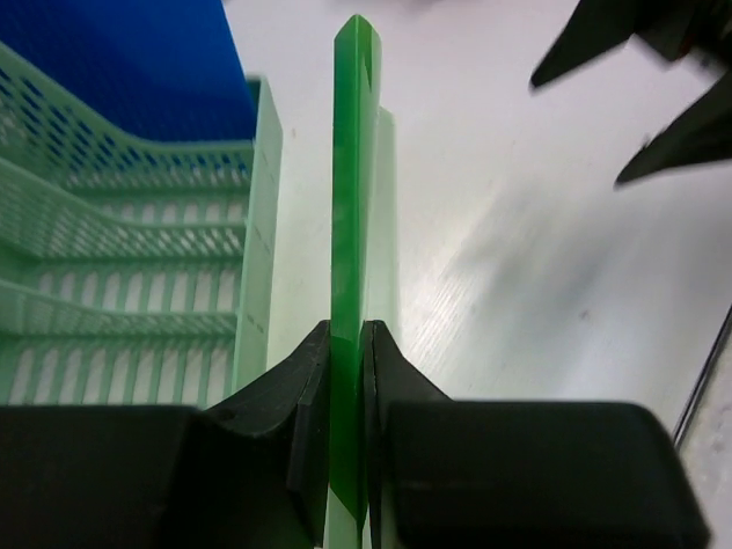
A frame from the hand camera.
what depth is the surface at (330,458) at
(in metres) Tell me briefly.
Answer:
The surface at (330,458) sits about 0.110m away.
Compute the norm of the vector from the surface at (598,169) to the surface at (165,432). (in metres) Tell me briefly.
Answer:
0.554m
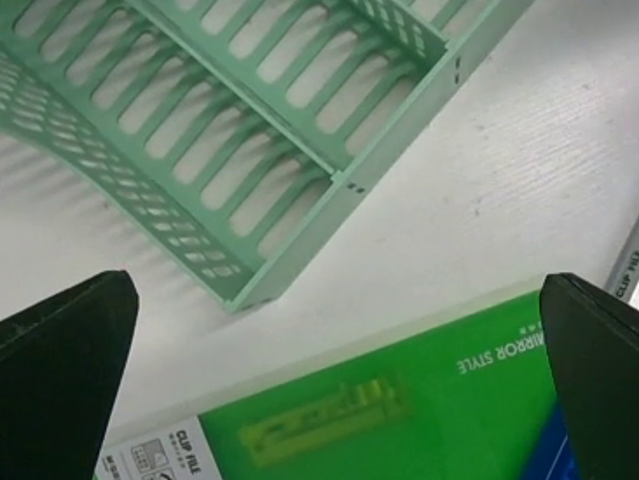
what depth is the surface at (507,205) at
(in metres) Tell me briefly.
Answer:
The surface at (507,205) sits about 0.380m away.
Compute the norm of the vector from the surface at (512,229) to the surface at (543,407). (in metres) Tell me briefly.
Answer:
0.099m
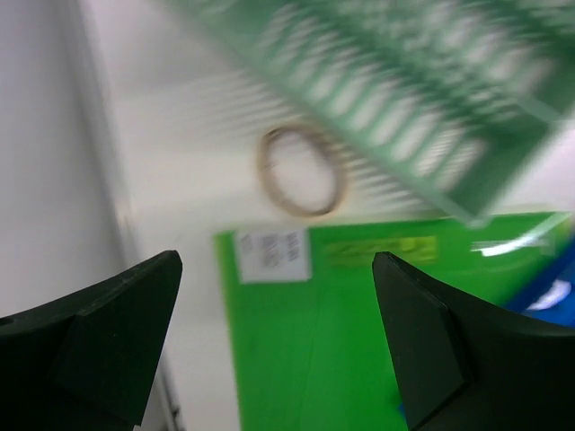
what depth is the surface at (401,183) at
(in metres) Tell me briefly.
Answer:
The surface at (401,183) sits about 0.322m away.
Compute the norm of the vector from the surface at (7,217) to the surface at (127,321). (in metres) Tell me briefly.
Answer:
0.356m
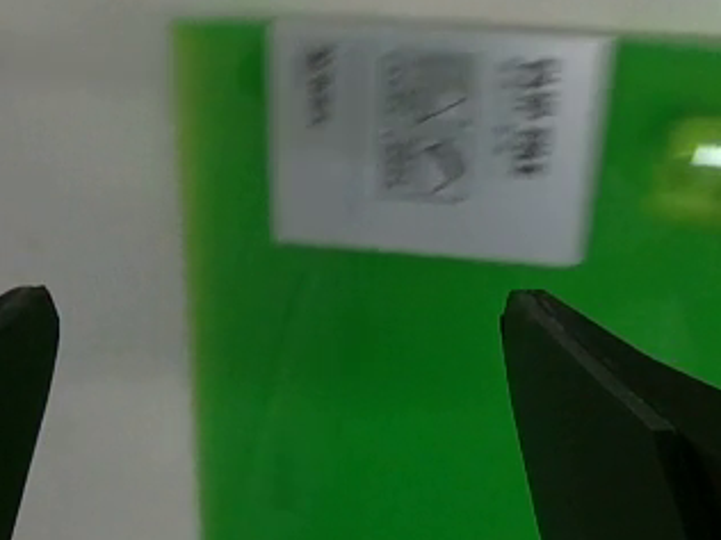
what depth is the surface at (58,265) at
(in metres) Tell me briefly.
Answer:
The surface at (58,265) sits about 0.239m away.
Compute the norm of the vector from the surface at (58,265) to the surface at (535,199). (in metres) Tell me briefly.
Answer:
0.128m
